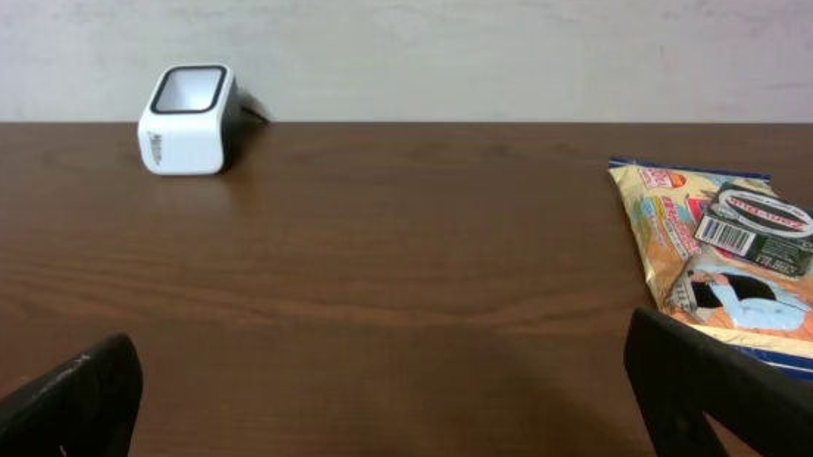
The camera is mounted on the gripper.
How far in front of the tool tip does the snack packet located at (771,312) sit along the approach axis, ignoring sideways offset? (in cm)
About 15.3 centimeters.
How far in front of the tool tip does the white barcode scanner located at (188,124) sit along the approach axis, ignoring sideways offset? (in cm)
About 39.6 centimeters.
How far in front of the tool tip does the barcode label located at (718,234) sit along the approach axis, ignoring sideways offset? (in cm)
About 21.1 centimeters.
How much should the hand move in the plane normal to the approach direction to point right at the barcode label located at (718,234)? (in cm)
Right 23.7 centimeters / down 9.0 centimeters.
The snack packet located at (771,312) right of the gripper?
Yes.
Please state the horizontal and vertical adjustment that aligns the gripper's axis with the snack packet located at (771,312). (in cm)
Right 23.6 centimeters / down 11.0 centimeters.
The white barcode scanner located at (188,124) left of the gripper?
Yes.
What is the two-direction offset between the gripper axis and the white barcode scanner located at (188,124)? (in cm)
Left 18.6 centimeters / down 6.8 centimeters.
